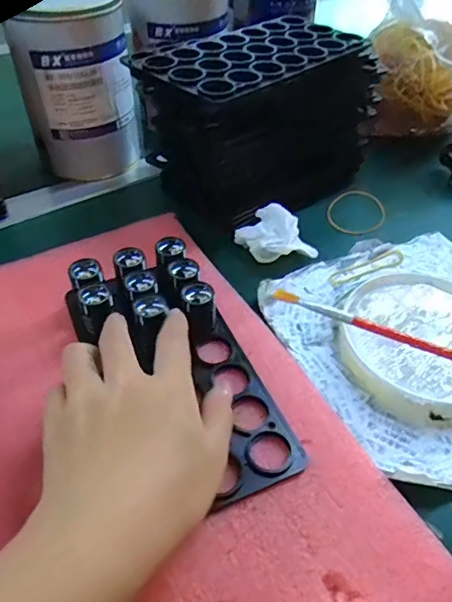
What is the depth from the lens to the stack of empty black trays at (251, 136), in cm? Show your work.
Edges: (147, 158), (377, 96)
Physical size across the view ≈ 22.0 cm
Size in pixels = √((377 − 147)² + (158 − 96)²) = 238 px
Focal length ≈ 480 px
Depth = focal length × physical size / size in pixels = 480 × 22.0 / 238 = 44.4 cm
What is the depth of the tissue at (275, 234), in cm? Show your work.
Edges: (234, 232), (318, 255)
Physical size across the view ≈ 7.4 cm
Size in pixels = √((318 − 234)² + (255 − 232)²) = 87 px
Depth = focal length × physical size / size in pixels = 480 × 7.4 / 87 = 40.8 cm
